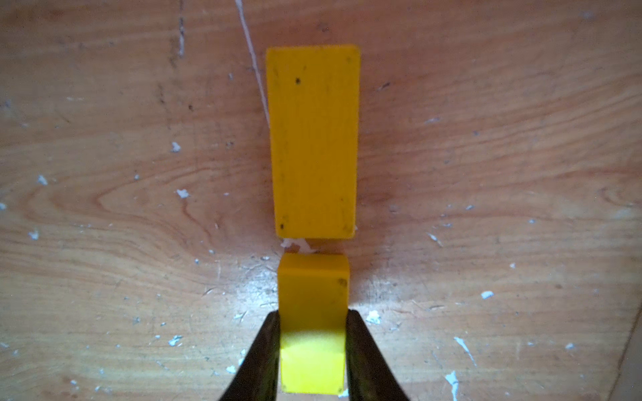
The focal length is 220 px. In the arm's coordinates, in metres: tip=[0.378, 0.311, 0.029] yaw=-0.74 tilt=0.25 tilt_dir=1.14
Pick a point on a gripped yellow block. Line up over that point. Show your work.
Gripped yellow block: at (313, 281)
Where the gripper would land: (316, 324)
Offset right in the image ≈ 0.000 m
Offset up in the image ≈ 0.023 m
Image right, in the arm's axes = (cos(yaw), sin(yaw)) = (cos(-0.74), sin(-0.74)) = (0.738, -0.674)
Image up, in the arm's axes = (-sin(yaw), cos(yaw)) = (0.674, 0.738)
Move = offset right × image right + offset up × image up = 0.000 × (0.738, -0.674) + 0.023 × (0.674, 0.738) = (0.016, 0.017) m
Target = tip + move = (0.378, 0.311) + (0.016, 0.017) = (0.394, 0.328) m
Distance to move = √(0.016² + 0.017²) = 0.023 m
Already lined up (within 0.02 m)? 0.023 ≥ 0.02, so no
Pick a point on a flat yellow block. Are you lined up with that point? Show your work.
Flat yellow block: at (315, 142)
Where the gripper would land: (316, 324)
Offset right in the image ≈ 0.000 m
Offset up in the image ≈ 0.070 m
Image right, in the arm's axes = (cos(yaw), sin(yaw)) = (cos(-0.74), sin(-0.74)) = (0.738, -0.674)
Image up, in the arm's axes = (-sin(yaw), cos(yaw)) = (0.674, 0.738)
Move = offset right × image right + offset up × image up = 0.000 × (0.738, -0.674) + 0.070 × (0.674, 0.738) = (0.047, 0.052) m
Target = tip + move = (0.378, 0.311) + (0.047, 0.052) = (0.425, 0.363) m
Distance to move = √(0.047² + 0.052²) = 0.070 m
Lined up (within 0.02 m)? 0.070 ≥ 0.02, so no
